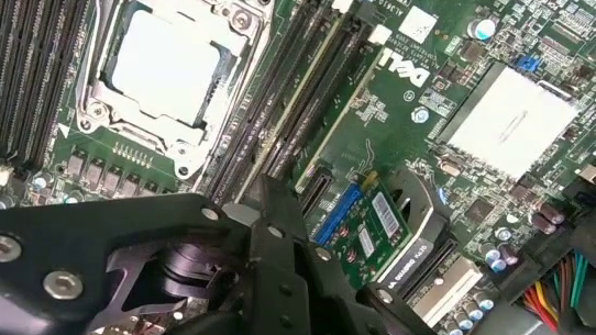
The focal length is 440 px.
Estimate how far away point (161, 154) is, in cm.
22.9
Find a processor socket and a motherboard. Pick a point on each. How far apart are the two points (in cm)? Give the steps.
Processor socket: pixel (174, 49), depth ≈ 20.0 cm
Motherboard: pixel (418, 97), depth ≈ 21.0 cm
Difference in the image plane ≈ 11.8 cm
Depth difference = 21.0 - 20.0 = 1.0 cm
Straight-line distance = √(difference in the image plane² + depth difference²) = √(11.8² + 1.0²) = 11.8 cm
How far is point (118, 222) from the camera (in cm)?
9.2
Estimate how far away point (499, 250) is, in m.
0.245
